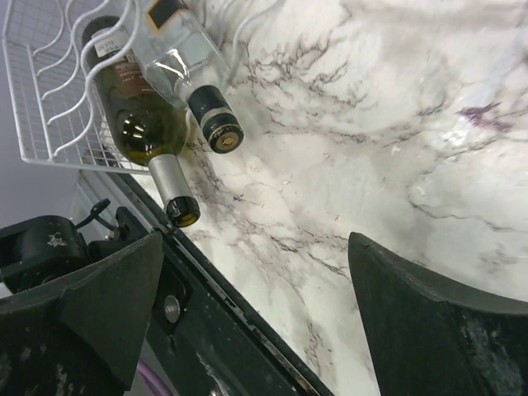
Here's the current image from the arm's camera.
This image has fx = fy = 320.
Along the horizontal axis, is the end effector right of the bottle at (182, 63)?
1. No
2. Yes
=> 2
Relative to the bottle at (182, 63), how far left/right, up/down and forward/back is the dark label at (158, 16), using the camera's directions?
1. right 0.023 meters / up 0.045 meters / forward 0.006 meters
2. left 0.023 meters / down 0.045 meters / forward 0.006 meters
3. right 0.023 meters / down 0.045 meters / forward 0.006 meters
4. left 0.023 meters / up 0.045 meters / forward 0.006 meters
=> 4
